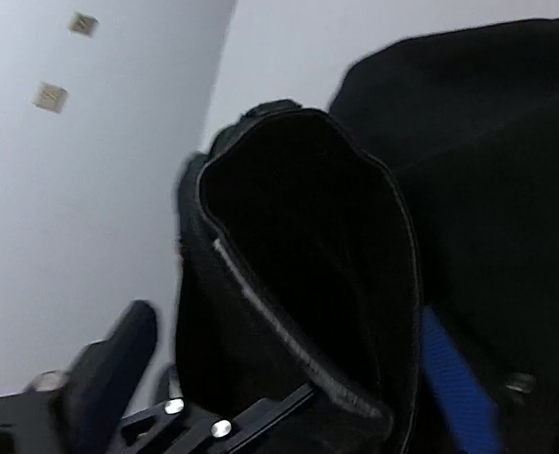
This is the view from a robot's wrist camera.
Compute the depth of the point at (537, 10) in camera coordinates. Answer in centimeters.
From the lens, the point at (537, 10) is about 12 cm away.
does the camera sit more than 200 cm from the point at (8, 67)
no
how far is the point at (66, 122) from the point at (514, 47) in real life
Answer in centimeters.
A straight line from the point at (514, 47) to the point at (66, 122) would be 130 cm long.
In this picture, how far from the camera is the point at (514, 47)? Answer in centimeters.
The point at (514, 47) sits 11 cm from the camera.
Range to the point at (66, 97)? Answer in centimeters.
From the viewpoint of this photo, the point at (66, 97) is 111 cm away.
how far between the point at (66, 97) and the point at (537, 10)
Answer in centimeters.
The distance of the point at (66, 97) from the point at (537, 10) is about 133 cm.
